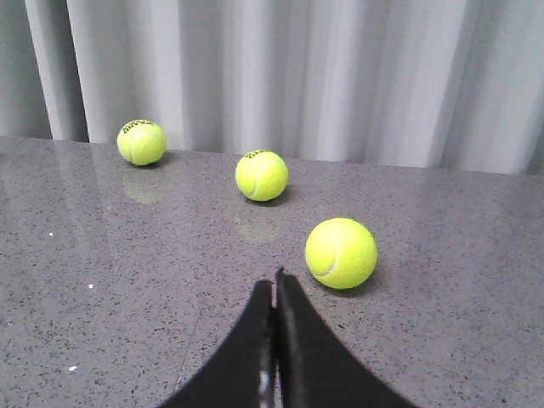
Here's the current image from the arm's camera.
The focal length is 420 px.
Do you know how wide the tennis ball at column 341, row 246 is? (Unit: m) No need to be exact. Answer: Around 0.07 m.
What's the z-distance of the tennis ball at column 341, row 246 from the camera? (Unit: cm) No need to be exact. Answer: Around 37 cm.
